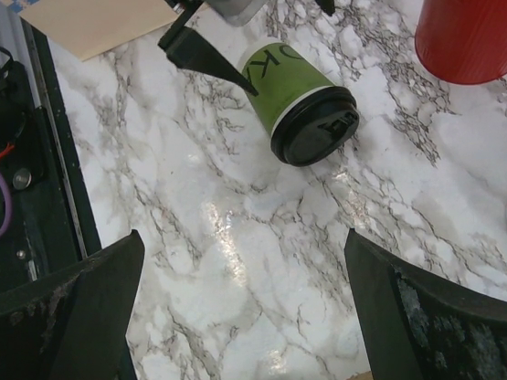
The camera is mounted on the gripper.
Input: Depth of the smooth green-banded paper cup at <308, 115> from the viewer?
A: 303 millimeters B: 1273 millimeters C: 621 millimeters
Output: A
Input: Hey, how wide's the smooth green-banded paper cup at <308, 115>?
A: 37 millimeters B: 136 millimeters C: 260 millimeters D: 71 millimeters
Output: D
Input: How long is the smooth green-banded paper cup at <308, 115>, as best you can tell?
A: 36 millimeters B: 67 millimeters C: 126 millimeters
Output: C
